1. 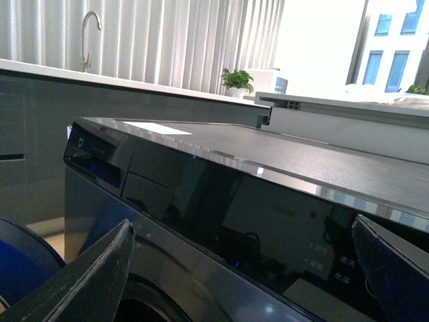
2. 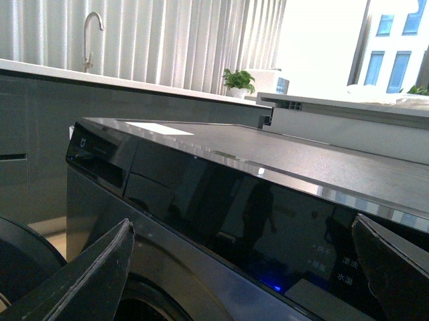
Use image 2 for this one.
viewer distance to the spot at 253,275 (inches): 10.5
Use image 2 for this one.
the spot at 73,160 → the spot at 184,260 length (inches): 11.7
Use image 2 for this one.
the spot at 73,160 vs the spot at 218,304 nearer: spot at 218,304
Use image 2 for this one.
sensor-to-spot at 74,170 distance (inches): 19.1
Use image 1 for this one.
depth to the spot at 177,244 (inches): 13.3
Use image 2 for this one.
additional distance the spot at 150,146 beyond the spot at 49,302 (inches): 12.5
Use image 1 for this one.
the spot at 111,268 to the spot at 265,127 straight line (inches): 31.3
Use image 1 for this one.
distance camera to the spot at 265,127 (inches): 33.2
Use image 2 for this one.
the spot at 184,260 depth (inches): 13.1
